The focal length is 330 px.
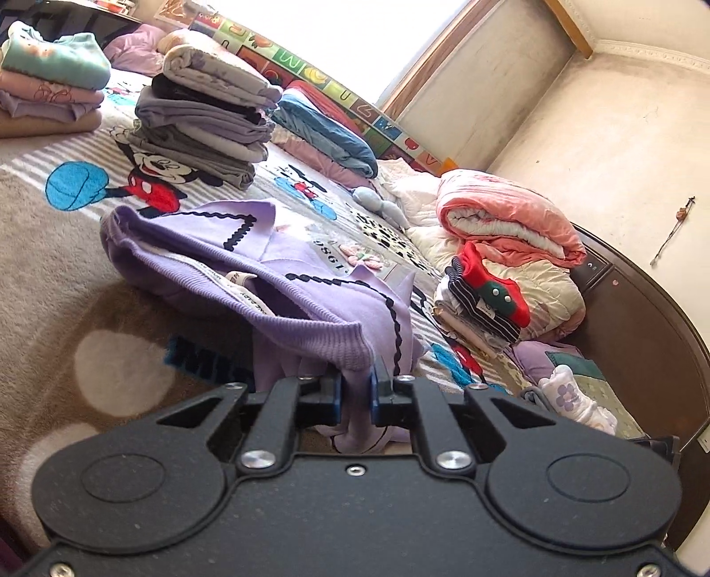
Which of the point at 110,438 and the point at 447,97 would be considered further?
the point at 447,97

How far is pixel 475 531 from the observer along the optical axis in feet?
0.136

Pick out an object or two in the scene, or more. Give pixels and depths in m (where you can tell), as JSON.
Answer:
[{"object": "brown plush blanket", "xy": [53, 249]}, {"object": "rolled pink quilt", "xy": [510, 222], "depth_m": 1.051}]

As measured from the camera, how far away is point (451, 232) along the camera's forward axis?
111.3cm

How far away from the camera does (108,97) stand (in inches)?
19.64

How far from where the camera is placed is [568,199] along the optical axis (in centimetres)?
141.3

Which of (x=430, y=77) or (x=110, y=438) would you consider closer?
(x=110, y=438)

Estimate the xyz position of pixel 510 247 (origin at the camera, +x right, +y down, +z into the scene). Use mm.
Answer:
(531, -132, 1054)

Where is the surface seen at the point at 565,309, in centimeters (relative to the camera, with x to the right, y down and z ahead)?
(69.6, 7.7, 94.6)

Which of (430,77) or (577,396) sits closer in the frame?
(577,396)

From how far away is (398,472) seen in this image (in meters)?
0.058

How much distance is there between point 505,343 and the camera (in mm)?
674

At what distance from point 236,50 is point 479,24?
1.457 meters

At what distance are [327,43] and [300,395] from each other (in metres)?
2.005

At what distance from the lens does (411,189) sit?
146.1cm

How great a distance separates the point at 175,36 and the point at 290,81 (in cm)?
68.7

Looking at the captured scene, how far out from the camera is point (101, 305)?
0.618ft

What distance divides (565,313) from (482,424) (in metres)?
1.099
